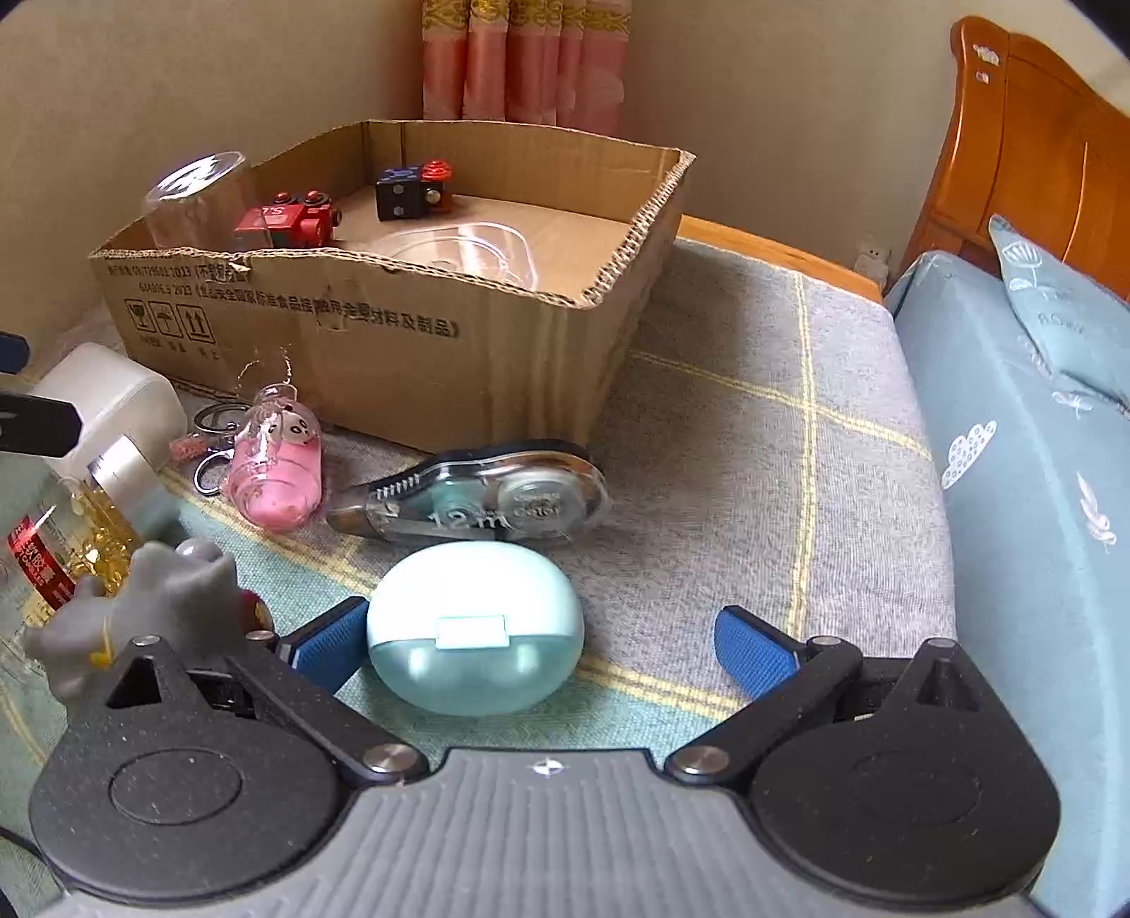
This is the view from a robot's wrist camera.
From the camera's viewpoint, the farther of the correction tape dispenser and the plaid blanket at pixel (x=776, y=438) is the plaid blanket.
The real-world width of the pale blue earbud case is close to 5cm.
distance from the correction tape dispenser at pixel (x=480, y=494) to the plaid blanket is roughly 14cm
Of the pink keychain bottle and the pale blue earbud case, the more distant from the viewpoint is the pink keychain bottle.
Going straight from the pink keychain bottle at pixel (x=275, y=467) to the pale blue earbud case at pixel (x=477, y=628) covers 9cm.
